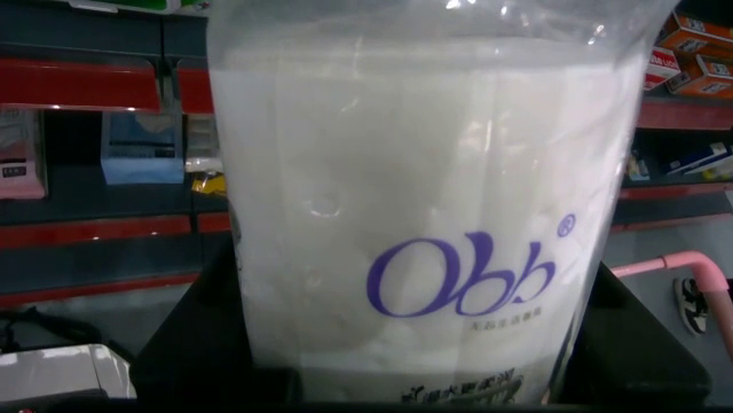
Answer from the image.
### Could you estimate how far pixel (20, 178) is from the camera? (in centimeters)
56.3 cm from the camera.

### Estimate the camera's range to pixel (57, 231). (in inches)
The camera is 23.7 in from pixel (57, 231).

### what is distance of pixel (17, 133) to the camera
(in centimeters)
Somewhere near 57.6 cm.

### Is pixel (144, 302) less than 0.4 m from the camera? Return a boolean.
False

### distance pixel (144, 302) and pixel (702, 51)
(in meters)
About 1.295 m, straight-line.

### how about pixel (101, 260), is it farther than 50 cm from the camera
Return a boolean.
True

